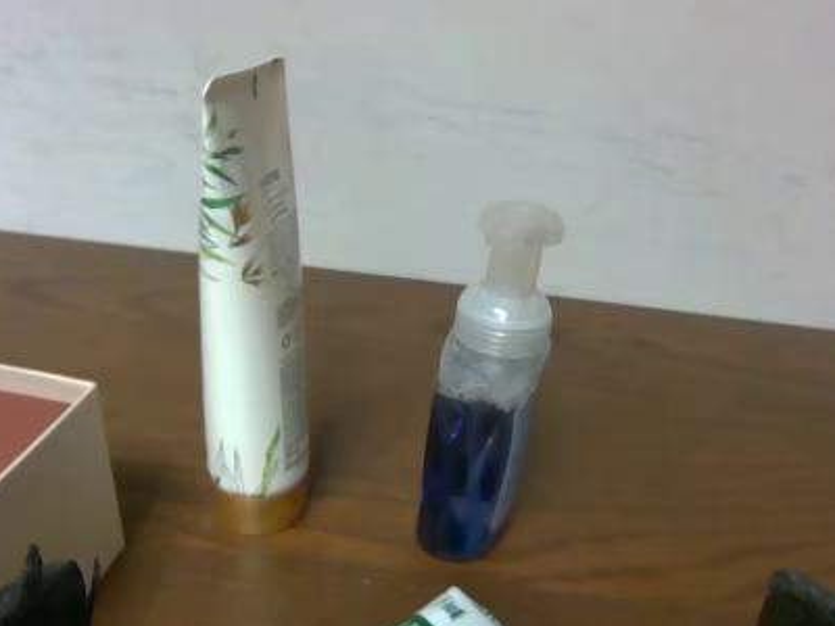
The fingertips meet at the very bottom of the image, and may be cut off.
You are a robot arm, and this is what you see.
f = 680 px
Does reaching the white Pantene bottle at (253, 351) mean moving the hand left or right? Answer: left
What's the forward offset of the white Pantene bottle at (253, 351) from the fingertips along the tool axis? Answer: 18.3 cm
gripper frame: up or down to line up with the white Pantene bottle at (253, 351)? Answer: down
